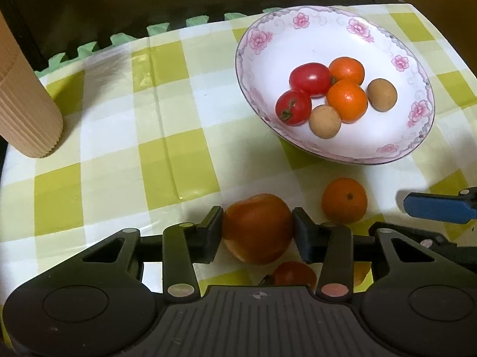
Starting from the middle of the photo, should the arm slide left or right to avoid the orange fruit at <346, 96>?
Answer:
left
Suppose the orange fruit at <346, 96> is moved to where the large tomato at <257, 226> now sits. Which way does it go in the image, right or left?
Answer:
left
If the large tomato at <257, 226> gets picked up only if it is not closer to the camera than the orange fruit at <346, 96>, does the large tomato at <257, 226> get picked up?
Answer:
no
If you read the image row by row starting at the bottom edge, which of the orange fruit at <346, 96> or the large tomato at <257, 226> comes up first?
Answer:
the large tomato
